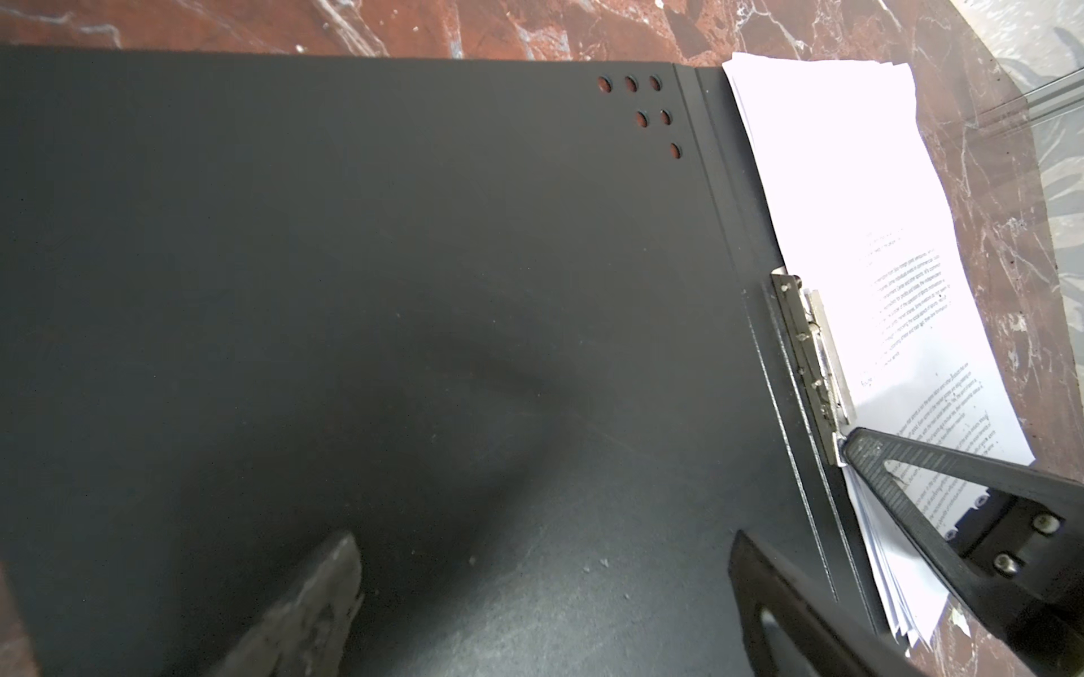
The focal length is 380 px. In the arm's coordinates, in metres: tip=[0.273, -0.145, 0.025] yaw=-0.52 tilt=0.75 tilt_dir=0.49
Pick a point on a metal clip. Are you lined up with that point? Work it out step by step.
Metal clip: at (803, 308)
Going straight down, the gripper lands at: (502, 527)
Gap right in the image ≈ 0.163 m
Gap up in the image ≈ 0.077 m
Image right, in the arm's axes = (cos(yaw), sin(yaw)) = (cos(-0.52), sin(-0.52)) = (0.868, -0.497)
Image up, in the arm's axes = (-sin(yaw), cos(yaw)) = (0.497, 0.868)
Move = gap right · image right + gap up · image up = 0.163 · (0.868, -0.497) + 0.077 · (0.497, 0.868) = (0.180, -0.014) m
Goal = tip + move = (0.273, -0.145) + (0.180, -0.014) = (0.453, -0.159) m
Length of the move = √(0.180² + (-0.014)²) = 0.181 m
Lined up (within 0.02 m)? 0.181 ≥ 0.02, so no
